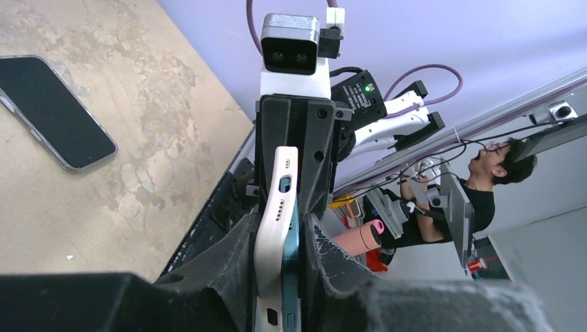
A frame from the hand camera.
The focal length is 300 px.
Question: Should the TCP slide left or right to align with the phone @ (x=37, y=98)? Tell me briefly.
Answer: Left, I think.

Question: Determine if the end effector, advanced 5 inches along its pointing direction, would still be short of the phone @ (x=37, y=98). Answer yes or no.
Answer: Yes.

